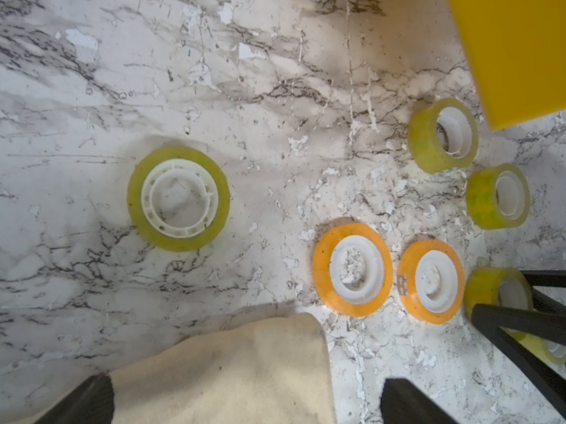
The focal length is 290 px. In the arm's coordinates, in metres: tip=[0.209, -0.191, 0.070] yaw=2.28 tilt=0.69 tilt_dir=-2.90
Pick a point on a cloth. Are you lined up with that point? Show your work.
Cloth: pixel (218, 419)
Where the gripper would land if lowered vertically: (211, 352)
Offset right in the picture ≈ 0.006 m
Offset up in the picture ≈ -0.031 m
Picture right, in the arm's axes = (cos(yaw), sin(yaw)) = (cos(2.28), sin(2.28)) = (-0.651, 0.759)
Picture up, in the arm's axes = (-sin(yaw), cos(yaw)) = (-0.759, -0.651)
Move = offset right * picture right + offset up * picture up = 0.006 * (-0.651, 0.759) + (-0.031) * (-0.759, -0.651) = (0.020, 0.025) m
Goal = tip + move = (0.209, -0.191) + (0.020, 0.025) = (0.229, -0.166) m
Distance to move = sqrt(0.020^2 + 0.025^2) = 0.032 m
Lined up (within 0.02 m)? 0.032 >= 0.02, so no
